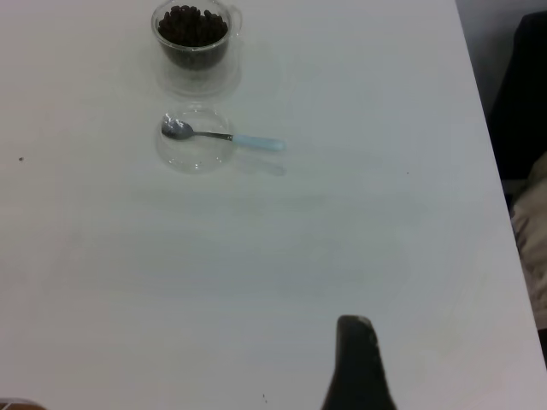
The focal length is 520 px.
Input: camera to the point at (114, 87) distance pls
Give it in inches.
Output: 23.3 inches
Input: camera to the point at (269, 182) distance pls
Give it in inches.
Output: 21.2 inches
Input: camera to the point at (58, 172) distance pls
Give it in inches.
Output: 20.9 inches
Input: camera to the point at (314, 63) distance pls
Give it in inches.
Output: 24.7 inches
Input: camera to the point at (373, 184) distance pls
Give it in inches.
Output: 21.4 inches
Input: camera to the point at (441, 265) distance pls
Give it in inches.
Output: 19.8 inches
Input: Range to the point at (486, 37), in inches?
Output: 36.8 inches
